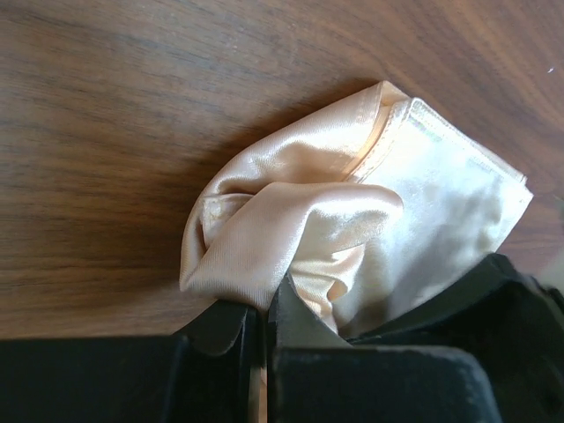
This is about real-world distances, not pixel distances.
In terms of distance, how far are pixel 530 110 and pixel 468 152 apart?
0.260 feet

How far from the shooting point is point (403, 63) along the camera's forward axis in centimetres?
15.1

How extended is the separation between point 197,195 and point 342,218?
0.06 meters

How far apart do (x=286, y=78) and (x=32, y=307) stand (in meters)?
0.12

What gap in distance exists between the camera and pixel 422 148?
164mm

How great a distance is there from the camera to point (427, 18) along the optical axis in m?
0.15

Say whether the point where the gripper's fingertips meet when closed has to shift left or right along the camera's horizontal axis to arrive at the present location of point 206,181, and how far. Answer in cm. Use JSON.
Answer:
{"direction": "left", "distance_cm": 2.2}

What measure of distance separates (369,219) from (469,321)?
0.09 metres

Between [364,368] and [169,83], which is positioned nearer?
[364,368]

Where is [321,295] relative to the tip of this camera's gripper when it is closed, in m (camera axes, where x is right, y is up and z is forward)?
(0.024, -0.015, 0.018)

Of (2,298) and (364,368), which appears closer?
(364,368)

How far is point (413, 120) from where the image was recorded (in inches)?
5.96

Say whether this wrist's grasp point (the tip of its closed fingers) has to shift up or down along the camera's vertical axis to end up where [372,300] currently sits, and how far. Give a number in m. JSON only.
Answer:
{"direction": "down", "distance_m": 0.029}

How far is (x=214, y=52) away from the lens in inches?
4.37

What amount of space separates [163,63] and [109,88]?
1.8cm

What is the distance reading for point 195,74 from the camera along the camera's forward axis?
111 millimetres

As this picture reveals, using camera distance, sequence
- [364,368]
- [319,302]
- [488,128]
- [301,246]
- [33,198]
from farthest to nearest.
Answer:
[488,128] → [319,302] → [301,246] → [33,198] → [364,368]

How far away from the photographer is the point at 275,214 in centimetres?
11.7

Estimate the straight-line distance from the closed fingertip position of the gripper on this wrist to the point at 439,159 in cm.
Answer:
10.3

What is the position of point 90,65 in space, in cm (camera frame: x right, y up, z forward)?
(-5.6, 4.2, 9.6)

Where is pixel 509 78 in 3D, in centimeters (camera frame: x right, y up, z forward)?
(12.6, 7.7, 19.3)

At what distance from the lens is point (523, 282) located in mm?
167

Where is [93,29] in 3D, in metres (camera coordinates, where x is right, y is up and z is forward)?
(-0.053, 0.051, 0.093)

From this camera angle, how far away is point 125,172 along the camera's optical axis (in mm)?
114

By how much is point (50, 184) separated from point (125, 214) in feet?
0.08

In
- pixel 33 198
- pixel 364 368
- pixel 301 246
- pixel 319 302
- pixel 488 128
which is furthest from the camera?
pixel 488 128

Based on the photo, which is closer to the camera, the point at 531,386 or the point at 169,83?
the point at 169,83
